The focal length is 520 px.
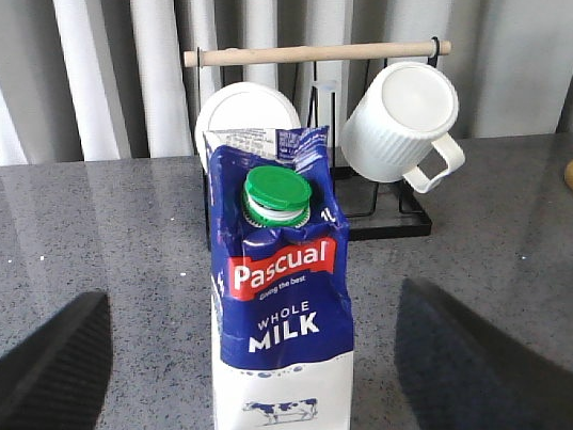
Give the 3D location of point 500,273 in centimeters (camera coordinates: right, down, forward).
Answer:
(19.2, 5.2, 48.4)

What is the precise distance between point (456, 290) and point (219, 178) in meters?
0.299

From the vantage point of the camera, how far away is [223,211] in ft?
0.740

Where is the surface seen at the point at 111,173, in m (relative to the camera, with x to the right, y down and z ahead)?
(-0.214, -0.051, 0.632)

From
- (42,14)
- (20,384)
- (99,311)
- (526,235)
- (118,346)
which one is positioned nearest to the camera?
(20,384)

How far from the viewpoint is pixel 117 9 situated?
581 mm

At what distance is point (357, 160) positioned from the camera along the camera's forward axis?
1.649 feet

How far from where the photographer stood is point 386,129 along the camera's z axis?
1.431 feet

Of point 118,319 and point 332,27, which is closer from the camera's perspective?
point 118,319

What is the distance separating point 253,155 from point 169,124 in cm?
41.5

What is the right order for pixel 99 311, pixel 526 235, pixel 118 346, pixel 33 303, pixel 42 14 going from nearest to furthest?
pixel 99 311, pixel 118 346, pixel 33 303, pixel 526 235, pixel 42 14

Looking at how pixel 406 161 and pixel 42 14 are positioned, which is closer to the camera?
pixel 406 161

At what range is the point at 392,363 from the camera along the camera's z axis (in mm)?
395

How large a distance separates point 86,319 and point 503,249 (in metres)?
0.486

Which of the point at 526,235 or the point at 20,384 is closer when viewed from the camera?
the point at 20,384

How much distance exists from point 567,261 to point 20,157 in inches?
24.30

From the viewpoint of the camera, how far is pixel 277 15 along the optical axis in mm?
590

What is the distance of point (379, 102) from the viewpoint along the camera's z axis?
0.435 metres

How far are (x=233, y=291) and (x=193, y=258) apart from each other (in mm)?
276

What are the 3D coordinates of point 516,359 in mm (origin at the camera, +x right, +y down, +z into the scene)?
(34, 21, 81)

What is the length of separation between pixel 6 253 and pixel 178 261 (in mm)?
168

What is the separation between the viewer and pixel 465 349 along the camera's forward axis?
8.5cm

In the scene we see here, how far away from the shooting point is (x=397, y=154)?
46.0 cm
